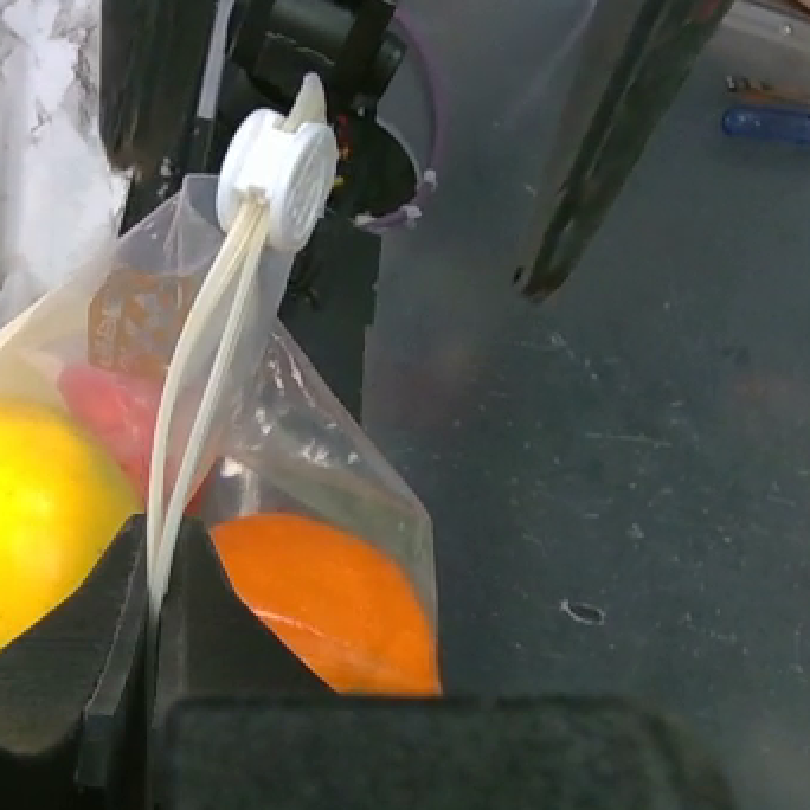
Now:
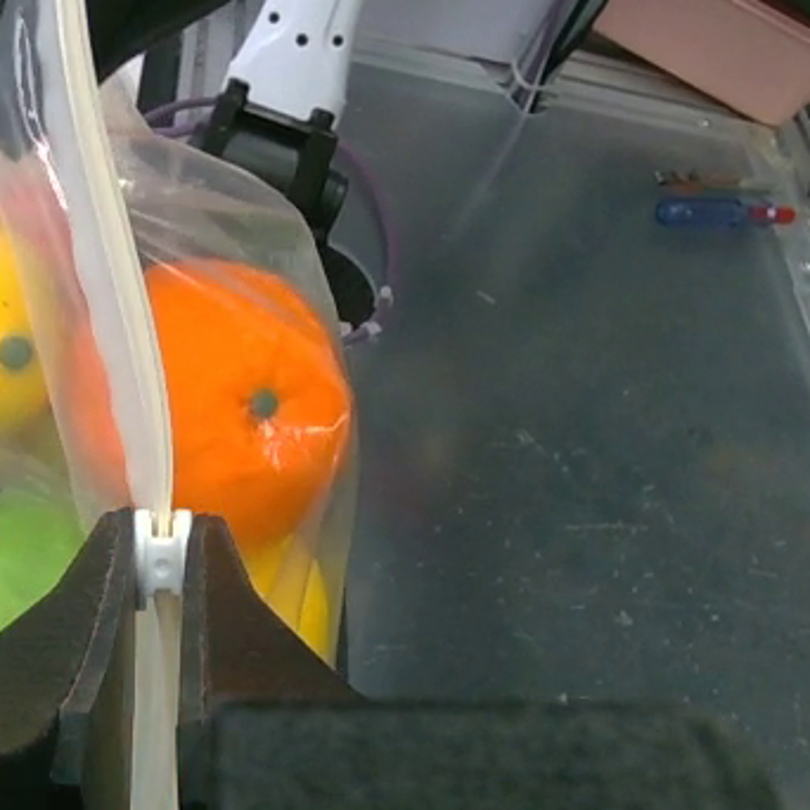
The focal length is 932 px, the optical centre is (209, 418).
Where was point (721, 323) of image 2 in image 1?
[774, 243]
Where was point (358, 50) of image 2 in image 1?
out of view
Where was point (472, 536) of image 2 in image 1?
[492, 434]
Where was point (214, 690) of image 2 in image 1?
on the gripper
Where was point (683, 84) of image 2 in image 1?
out of view
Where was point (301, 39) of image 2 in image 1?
out of view
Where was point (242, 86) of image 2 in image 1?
out of view
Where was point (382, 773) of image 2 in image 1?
on the gripper
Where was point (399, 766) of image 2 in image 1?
on the gripper
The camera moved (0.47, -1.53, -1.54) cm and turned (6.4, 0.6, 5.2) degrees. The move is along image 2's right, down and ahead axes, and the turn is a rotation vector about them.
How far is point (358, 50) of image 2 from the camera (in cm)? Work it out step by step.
In image 1: out of view, so can't triangulate
Estimated depth ≈ 78.1 cm
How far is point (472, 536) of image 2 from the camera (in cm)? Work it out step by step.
In image 1: (492, 434)
Lens distortion: small
Without the rotation = (492, 434) rotated by (-6.4, -0.6, -5.2) degrees = (488, 513)
Disparity in y = 513 − 536 = -23 px
Pixels from centre = 513 − 418 = 95 px
Depth = (focal length × move down − pixels from centre × move ahead) / disparity = (932 × (-1.53) − 95 × (-1.54)) / (-23) = (-1425.96 − (-146.3)) / (-23) = -1279.66 / (-23) = 55.6 cm
